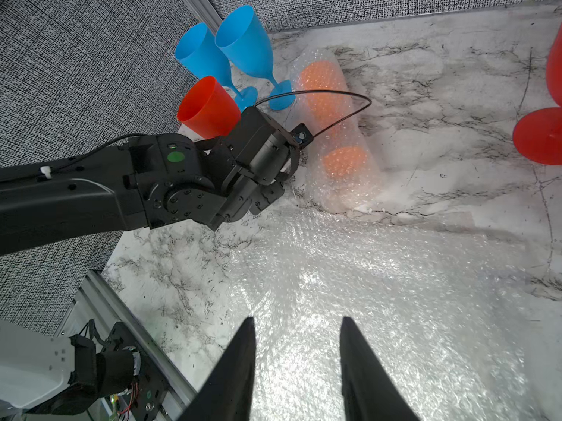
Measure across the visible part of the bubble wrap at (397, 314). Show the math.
True span ~ 38.4 cm
Opposite edges: (229, 314), (512, 314)
Apparent span = 512 - 229 = 283 px
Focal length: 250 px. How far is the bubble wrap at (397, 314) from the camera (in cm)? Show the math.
Depth = focal length * true span / apparent span = 250 * 38.4 / 283 = 33.9 cm
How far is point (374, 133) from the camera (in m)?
0.426
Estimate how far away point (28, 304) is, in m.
0.582
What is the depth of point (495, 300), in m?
0.278
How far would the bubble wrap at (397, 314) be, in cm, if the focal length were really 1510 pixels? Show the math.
Depth = focal length * true span / apparent span = 1510 * 38.4 / 283 = 204.9 cm
